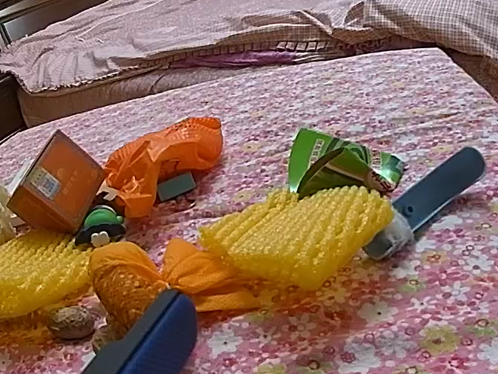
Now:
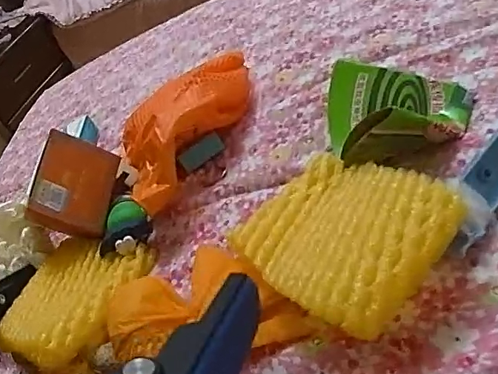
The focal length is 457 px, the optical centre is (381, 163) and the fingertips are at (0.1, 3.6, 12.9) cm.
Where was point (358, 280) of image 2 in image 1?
[309, 240]
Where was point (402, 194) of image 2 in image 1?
[345, 196]
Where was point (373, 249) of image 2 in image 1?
[319, 225]
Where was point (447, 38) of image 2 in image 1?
[389, 129]
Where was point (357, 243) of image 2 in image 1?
[309, 221]
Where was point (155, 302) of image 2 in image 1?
[135, 256]
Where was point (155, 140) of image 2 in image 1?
[146, 159]
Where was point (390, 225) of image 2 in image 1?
[336, 211]
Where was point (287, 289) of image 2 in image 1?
[249, 256]
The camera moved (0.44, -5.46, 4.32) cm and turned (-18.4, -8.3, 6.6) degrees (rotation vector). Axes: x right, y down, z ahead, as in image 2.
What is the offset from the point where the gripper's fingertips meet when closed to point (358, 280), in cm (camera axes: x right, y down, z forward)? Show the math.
Match in image 1: (309, 240)
Lens distortion: small
With the camera's turn undone = (309, 240) rotated by (18.4, 8.3, -6.6) degrees = (377, 96)
Disparity in y = 96 - 280 = -184 px
Pixels from centre = 96 - 163 = -67 px
Depth = (focal length × move down - pixels from centre × move ahead) / disparity = (457 × (-5.46) - (-67) × 4.32) / (-184) = (-2495.22 - (-289.44)) / (-184) = -2205.78 / (-184) = 12.0 cm
Right of the camera = (x - centre x) × depth / focal length = (358 - 381) × 12.0 / 457 = -0.6 cm
Down from the camera = (y - centre y) × depth / focal length = (280 - 163) × 12.0 / 457 = 3.1 cm
From the fingertips = (right, down, depth) - fingertips = (-0.6, 3.1, 12.0) - (0.1, 3.6, 12.9) = (-0.7, -0.5, -0.9) cm
Would closing now pinch that exact spot? yes
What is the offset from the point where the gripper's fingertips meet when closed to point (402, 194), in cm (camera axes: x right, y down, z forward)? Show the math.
Match in image 1: (345, 196)
Lens distortion: small
With the camera's turn undone = (345, 196) rotated by (18.4, 8.3, -6.6) degrees = (407, 47)
Disparity in y = 47 - 194 = -147 px
Pixels from centre = 47 - 163 = -116 px
Depth = (focal length × move down - pixels from centre × move ahead) / disparity = (457 × (-5.46) - (-116) × 4.32) / (-147) = (-2495.22 - (-501.12)) / (-147) = -1994.1 / (-147) = 13.6 cm
Right of the camera = (x - centre x) × depth / focal length = (402 - 381) × 13.6 / 457 = 0.6 cm
Down from the camera = (y - centre y) × depth / focal length = (194 - 163) × 13.6 / 457 = 0.9 cm
From the fingertips = (right, down, depth) - fingertips = (0.6, 0.9, 13.6) - (0.1, 3.6, 12.9) = (0.5, -2.7, 0.7) cm
Would closing now pinch that exact spot? no
